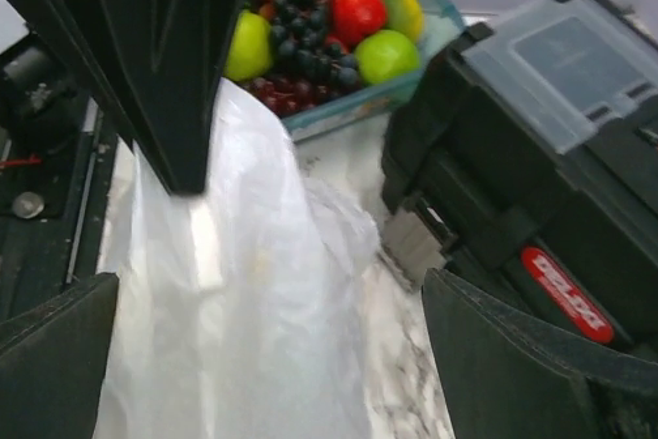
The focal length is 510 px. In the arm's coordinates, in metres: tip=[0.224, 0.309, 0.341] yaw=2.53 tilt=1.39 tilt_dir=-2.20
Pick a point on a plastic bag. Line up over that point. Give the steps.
Plastic bag: at (231, 423)
Spot straight below the gripper: (270, 289)
Gap right in the image ≈ -0.011 m
Gap up in the image ≈ -0.037 m
Image right, in the arm's axes = (cos(yaw), sin(yaw)) = (cos(2.53), sin(2.53)) = (-0.819, 0.574)
Image up, in the arm's axes = (-sin(yaw), cos(yaw)) = (-0.574, -0.819)
Move = gap right × image right + gap up × image up = -0.011 × (-0.819, 0.574) + (-0.037) × (-0.574, -0.819) = (0.030, 0.024) m
New position = tip + move = (0.224, 0.309) + (0.030, 0.024) = (0.254, 0.333) m
Distance to move = √(0.030² + 0.024²) = 0.038 m
Lined up before moving (within 0.02 m)? 0.038 ≥ 0.02, so no
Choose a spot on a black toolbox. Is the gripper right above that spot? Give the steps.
Black toolbox: at (545, 149)
Spot straight below the gripper: (270, 289)
Gap right in the image ≈ 0.187 m
Gap up in the image ≈ 0.147 m
Image right, in the arm's axes = (cos(yaw), sin(yaw)) = (cos(2.53), sin(2.53)) = (-0.819, 0.574)
Image up, in the arm's axes = (-sin(yaw), cos(yaw)) = (-0.574, -0.819)
Move = gap right × image right + gap up × image up = 0.187 × (-0.819, 0.574) + 0.147 × (-0.574, -0.819) = (-0.238, -0.013) m
New position = tip + move = (0.224, 0.309) + (-0.238, -0.013) = (-0.014, 0.296) m
Distance to move = √((-0.238)² + (-0.013)²) = 0.238 m
Lined up (within 0.02 m)? 0.238 ≥ 0.02, so no
